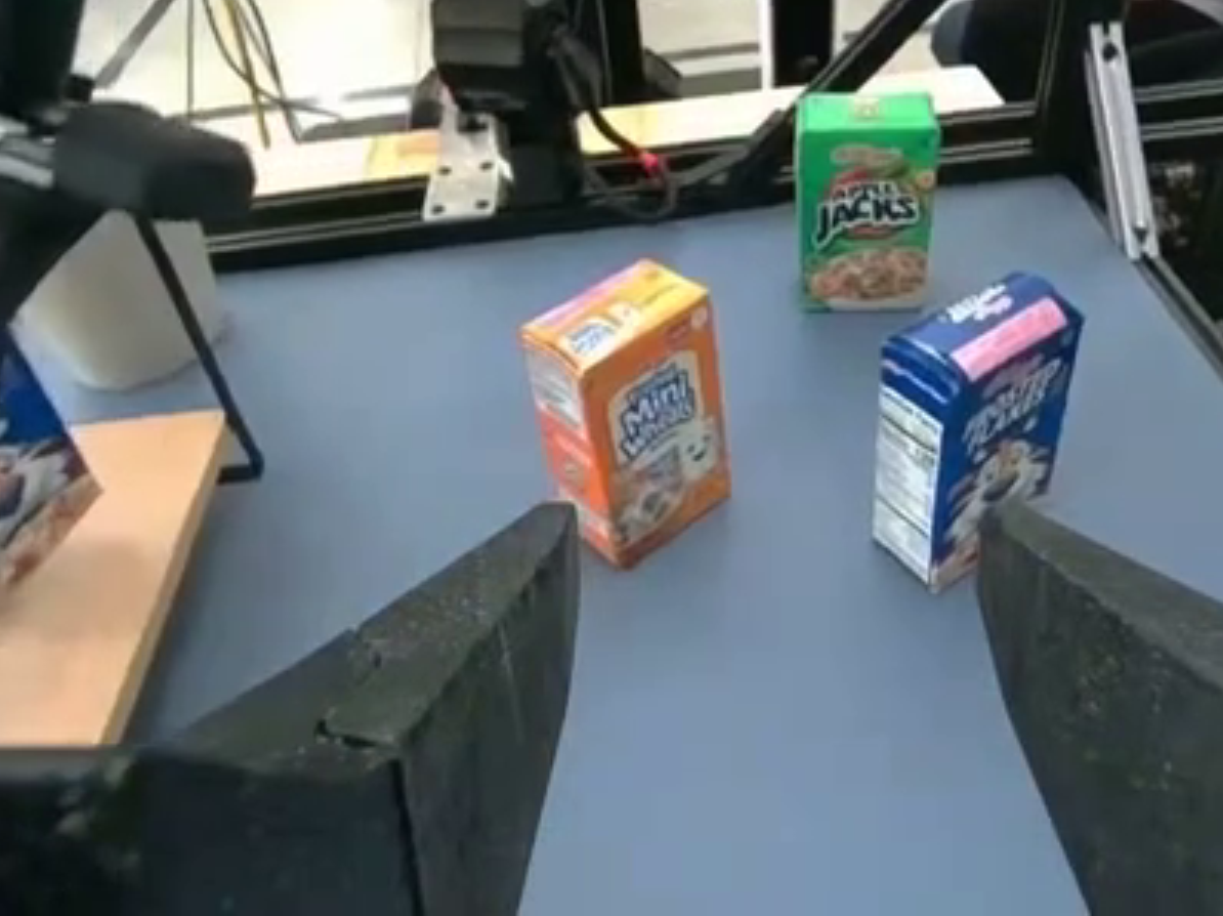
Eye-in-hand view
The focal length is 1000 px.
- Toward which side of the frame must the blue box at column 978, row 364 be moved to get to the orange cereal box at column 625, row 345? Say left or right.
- left
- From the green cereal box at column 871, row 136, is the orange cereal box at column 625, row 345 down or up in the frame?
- down
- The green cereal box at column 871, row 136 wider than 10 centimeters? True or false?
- false
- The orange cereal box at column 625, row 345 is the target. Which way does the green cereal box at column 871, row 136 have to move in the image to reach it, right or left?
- left
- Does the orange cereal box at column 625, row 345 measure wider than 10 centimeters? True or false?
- false
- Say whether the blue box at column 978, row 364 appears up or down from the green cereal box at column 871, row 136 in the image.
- down
